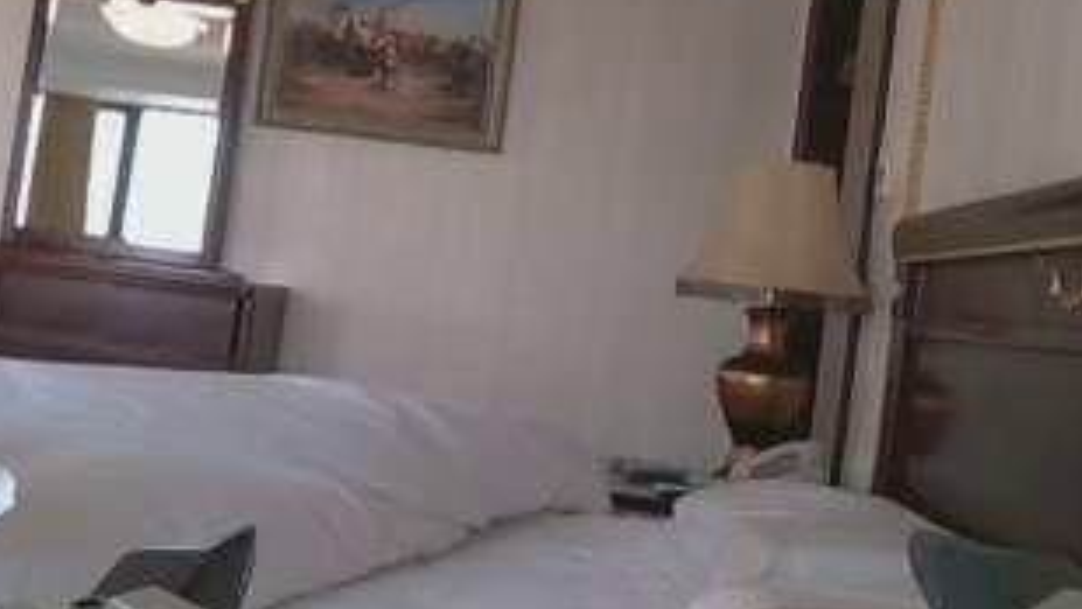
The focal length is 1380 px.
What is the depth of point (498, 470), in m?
2.00
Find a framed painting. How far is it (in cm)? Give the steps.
Pixel: (383, 47)
Opposite edges: (268, 32), (508, 60)
Apparent span = sqrt((508 - 268)**2 + (60 - 32)**2) = 242 px
True span ~ 75.9 cm
Depth = focal length * true span / apparent span = 1380 * 75.9 / 242 = 432.8 cm
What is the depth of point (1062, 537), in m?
1.68
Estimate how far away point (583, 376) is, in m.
4.25
